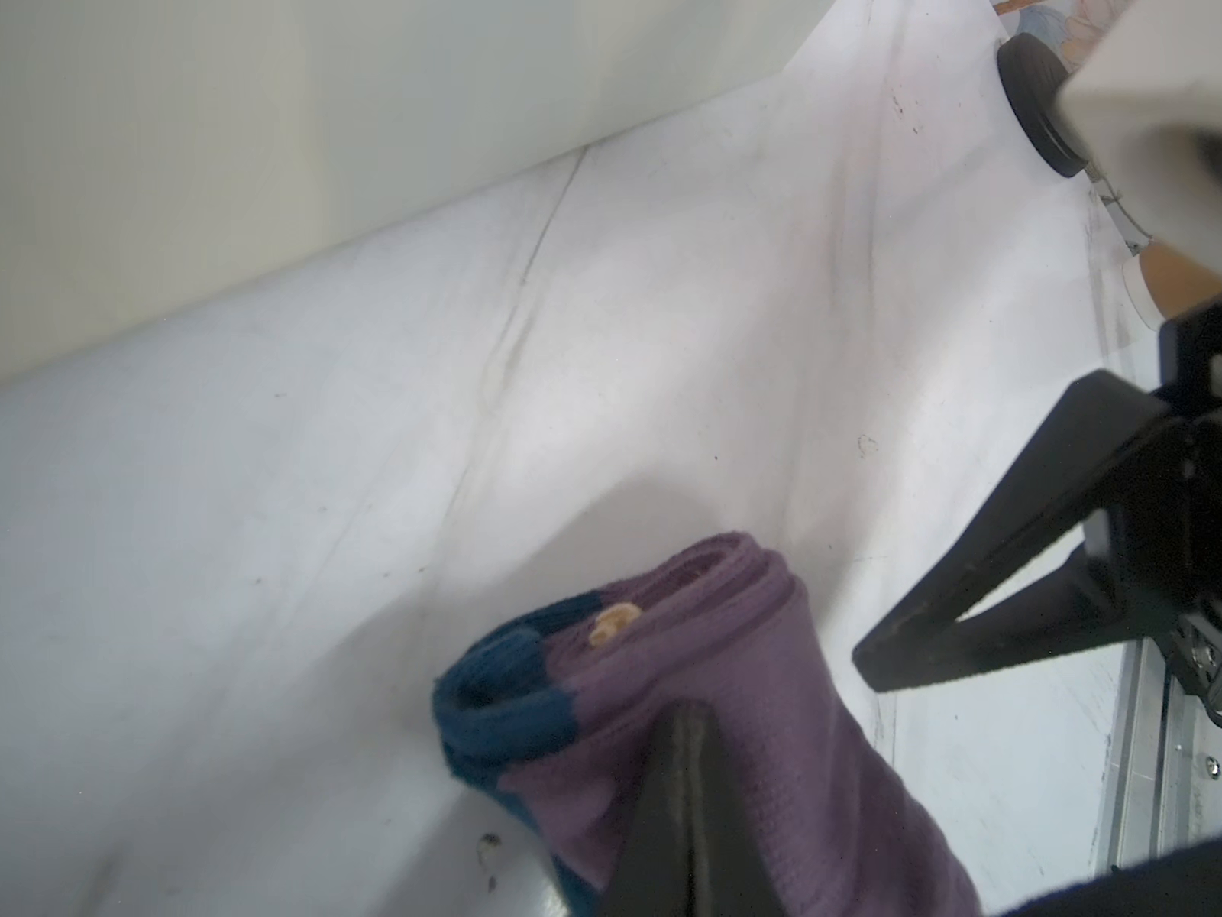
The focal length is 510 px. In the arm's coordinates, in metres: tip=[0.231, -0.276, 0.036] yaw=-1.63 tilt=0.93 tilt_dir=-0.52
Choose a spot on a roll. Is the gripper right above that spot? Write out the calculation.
Roll: at (676, 634)
Going straight down, the gripper lands at: (616, 722)
Offset right in the picture ≈ -0.004 m
Offset up in the picture ≈ 0.018 m
Picture right, in the arm's axes = (cos(yaw), sin(yaw)) = (cos(-1.63), sin(-1.63)) = (-0.059, -0.998)
Picture up, in the arm's axes = (-sin(yaw), cos(yaw)) = (0.998, -0.059)
Move = offset right × picture right + offset up × picture up = -0.004 × (-0.059, -0.998) + 0.018 × (0.998, -0.059) = (0.018, 0.003) m
Target = tip + move = (0.231, -0.276) + (0.018, 0.003) = (0.249, -0.273) m
Distance to move = √(0.018² + 0.003²) = 0.018 m
Lined up (within 0.02 m)? 0.018 < 0.02, so yes
